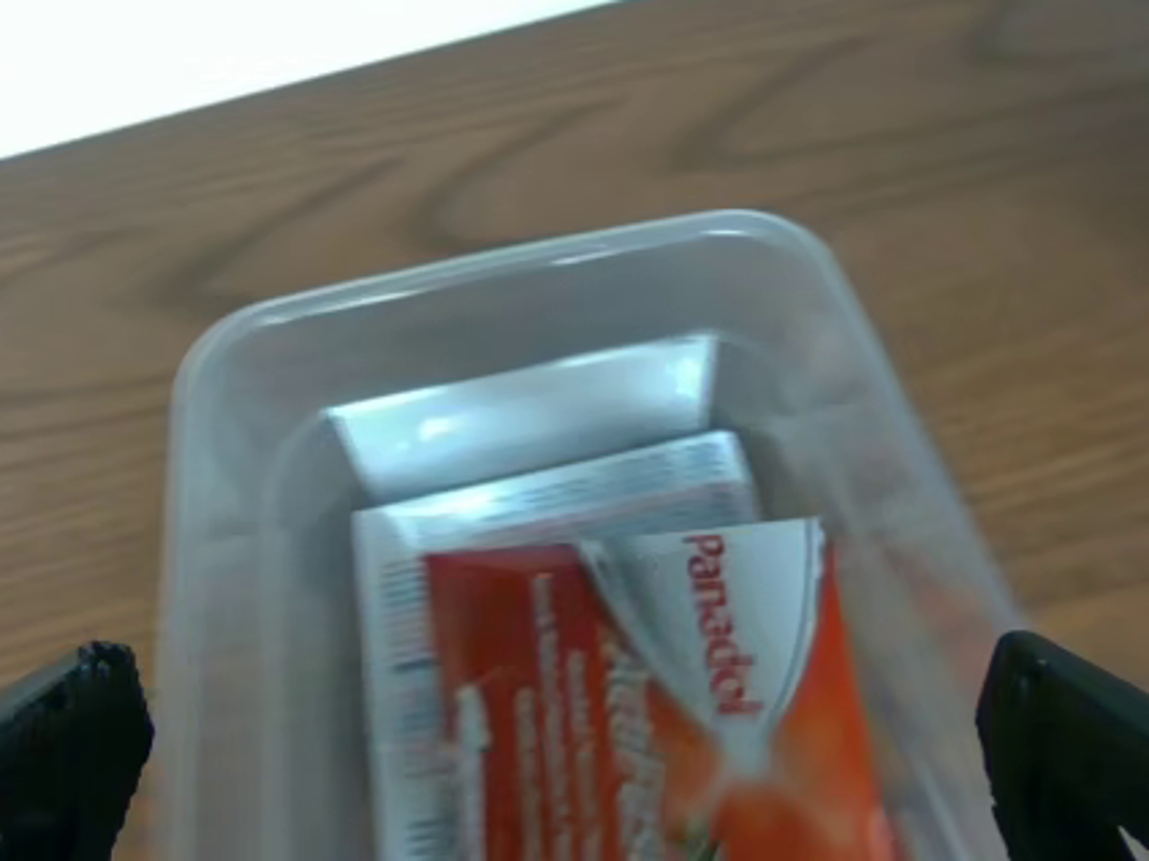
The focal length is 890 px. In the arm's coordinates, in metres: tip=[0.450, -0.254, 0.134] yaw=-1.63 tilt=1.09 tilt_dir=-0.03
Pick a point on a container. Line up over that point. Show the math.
Container: pixel (718, 281)
Spot straight below the gripper: (555, 808)
Error right in the image ≈ 0.036 m
Error up in the image ≈ 0.099 m
Image right, in the arm's axes = (cos(yaw), sin(yaw)) = (cos(-1.63), sin(-1.63)) = (-0.059, -0.998)
Image up, in the arm's axes = (-sin(yaw), cos(yaw)) = (0.998, -0.059)
Move = error right × image right + error up × image up = 0.036 × (-0.059, -0.998) + 0.099 × (0.998, -0.059) = (0.097, -0.042) m
New position = tip + move = (0.450, -0.254) + (0.097, -0.042) = (0.547, -0.296) m
Length of the move = √(0.097² + (-0.042)²) = 0.106 m
Lined up to begin with (within 0.02 m)? 0.106 ≥ 0.02, so no
